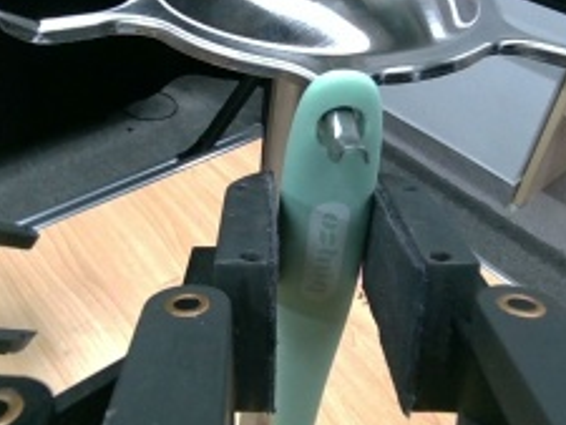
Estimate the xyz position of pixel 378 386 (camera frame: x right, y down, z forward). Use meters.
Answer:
(0.084, 0.152, 0.491)

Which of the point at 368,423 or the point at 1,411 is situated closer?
the point at 1,411

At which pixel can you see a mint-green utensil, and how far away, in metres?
(325,247), 0.100 metres

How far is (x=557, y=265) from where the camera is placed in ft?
4.77

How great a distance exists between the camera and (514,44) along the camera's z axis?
108mm

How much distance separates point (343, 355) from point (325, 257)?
1.409ft

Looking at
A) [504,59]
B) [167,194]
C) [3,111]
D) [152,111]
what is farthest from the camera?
[152,111]

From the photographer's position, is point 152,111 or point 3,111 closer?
point 3,111

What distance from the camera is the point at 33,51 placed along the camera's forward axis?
1.51 meters

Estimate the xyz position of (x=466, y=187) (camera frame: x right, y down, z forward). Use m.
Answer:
(0.560, -0.078, 1.678)

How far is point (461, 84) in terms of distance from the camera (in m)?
1.58

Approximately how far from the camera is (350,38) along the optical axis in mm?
99

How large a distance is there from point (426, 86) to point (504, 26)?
164.9cm

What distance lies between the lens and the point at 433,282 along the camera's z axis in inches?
2.91

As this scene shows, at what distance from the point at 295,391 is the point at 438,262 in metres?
0.07

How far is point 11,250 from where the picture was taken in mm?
574

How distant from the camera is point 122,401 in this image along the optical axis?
5.4 cm
